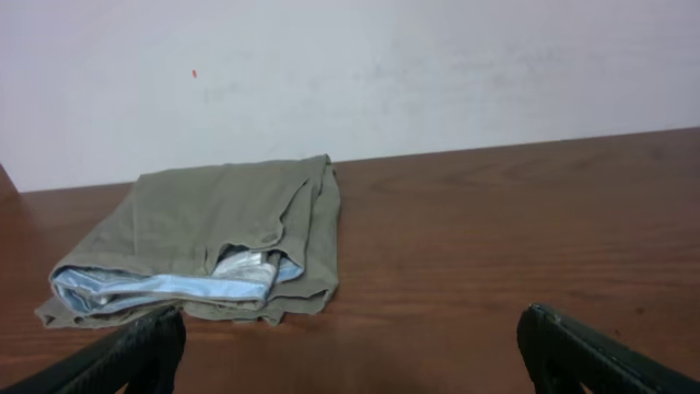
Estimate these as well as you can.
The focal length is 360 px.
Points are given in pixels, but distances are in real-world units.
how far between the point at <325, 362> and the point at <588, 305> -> My estimate is 23.6 cm.
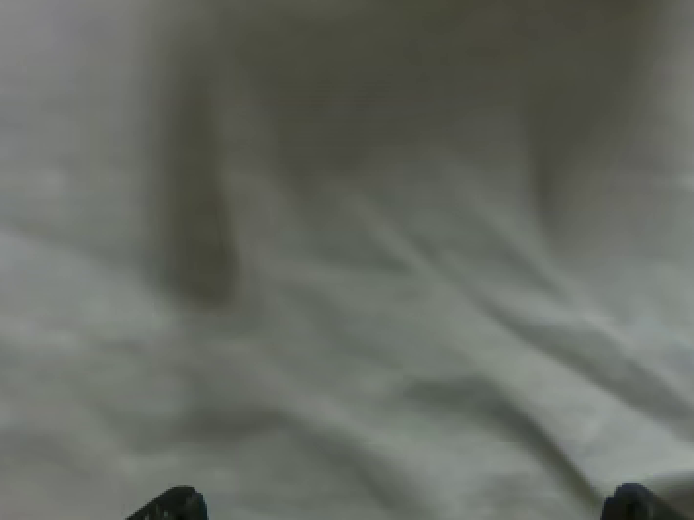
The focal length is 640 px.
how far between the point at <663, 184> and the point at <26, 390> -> My estimate is 14.6 cm.
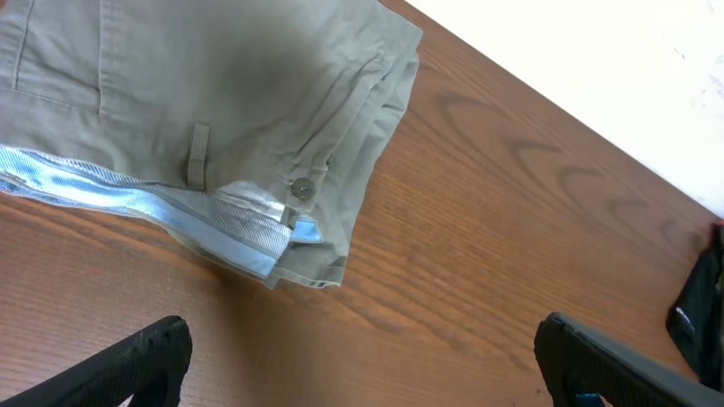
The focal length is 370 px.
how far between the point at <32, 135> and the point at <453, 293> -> My estimate is 34.1 cm.
